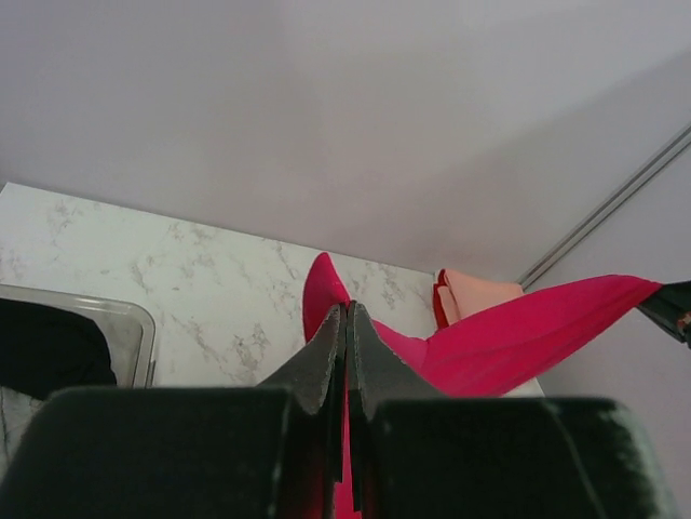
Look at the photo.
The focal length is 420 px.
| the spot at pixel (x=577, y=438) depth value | 31 mm |
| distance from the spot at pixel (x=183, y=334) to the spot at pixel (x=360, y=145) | 443 mm |
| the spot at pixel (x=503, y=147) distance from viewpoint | 819 mm |
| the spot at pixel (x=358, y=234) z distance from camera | 935 mm |
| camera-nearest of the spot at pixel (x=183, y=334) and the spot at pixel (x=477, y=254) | the spot at pixel (x=183, y=334) |
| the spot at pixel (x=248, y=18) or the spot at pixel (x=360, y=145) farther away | the spot at pixel (x=360, y=145) |
